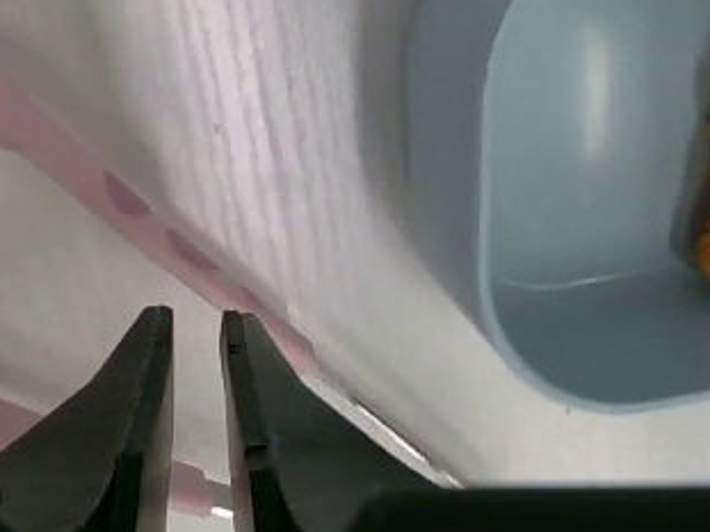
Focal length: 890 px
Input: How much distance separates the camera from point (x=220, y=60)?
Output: 6.8 inches.
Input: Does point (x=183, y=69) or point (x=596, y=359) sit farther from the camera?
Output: Point (x=596, y=359).
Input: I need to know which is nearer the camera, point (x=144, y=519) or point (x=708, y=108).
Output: Point (x=144, y=519).
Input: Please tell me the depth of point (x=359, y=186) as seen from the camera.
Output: 7.6 inches.
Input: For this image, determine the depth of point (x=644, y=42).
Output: 7.8 inches.
